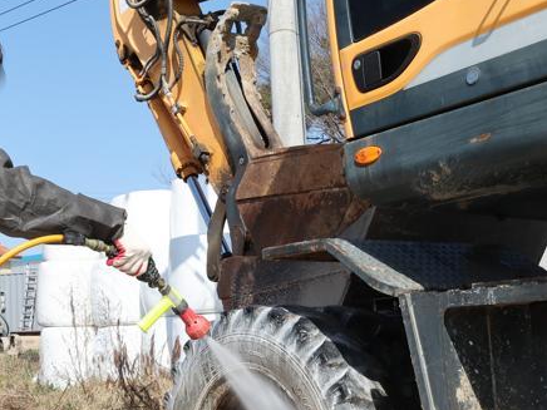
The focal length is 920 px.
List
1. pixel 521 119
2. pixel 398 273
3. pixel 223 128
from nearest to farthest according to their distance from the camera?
pixel 521 119 < pixel 398 273 < pixel 223 128

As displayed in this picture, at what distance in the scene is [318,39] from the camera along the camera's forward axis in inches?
653

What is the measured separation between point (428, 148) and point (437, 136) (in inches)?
2.0

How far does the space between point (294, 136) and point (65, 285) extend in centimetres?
617

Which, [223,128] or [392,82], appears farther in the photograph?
[223,128]

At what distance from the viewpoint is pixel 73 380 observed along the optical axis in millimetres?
12608

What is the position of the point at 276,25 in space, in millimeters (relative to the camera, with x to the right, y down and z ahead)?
(19, -1934, 10090)

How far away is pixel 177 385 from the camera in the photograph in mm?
4131

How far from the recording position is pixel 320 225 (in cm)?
402

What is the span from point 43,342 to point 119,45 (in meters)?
9.07

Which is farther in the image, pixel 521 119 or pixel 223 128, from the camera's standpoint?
pixel 223 128

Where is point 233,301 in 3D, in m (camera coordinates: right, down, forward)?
(-0.20, 0.48, 4.49)

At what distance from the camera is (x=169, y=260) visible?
11.1m

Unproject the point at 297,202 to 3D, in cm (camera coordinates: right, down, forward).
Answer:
(11, -1, 417)

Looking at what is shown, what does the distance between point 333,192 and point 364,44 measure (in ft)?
2.64

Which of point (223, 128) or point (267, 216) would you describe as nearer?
point (267, 216)

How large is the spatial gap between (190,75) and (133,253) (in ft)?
8.80

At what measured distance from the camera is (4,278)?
1137 inches

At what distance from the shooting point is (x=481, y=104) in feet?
9.59

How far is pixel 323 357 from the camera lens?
3.37 meters

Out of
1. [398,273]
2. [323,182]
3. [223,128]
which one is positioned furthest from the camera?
[223,128]

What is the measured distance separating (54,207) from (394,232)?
142cm

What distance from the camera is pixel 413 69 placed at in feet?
10.3
